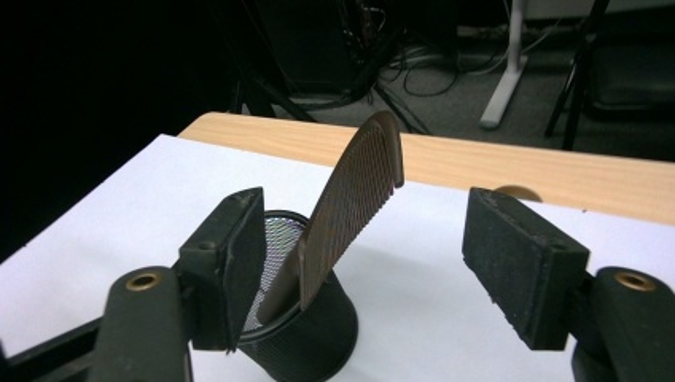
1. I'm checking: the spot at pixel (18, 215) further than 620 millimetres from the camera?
Yes
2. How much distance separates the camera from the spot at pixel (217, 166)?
About 476 millimetres
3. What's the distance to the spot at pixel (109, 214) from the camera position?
About 466 millimetres
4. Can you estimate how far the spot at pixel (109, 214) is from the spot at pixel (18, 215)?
About 819 millimetres
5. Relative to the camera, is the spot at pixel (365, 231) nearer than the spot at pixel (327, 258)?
No
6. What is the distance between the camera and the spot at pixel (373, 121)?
About 136 millimetres
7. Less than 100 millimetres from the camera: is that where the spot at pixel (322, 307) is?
No
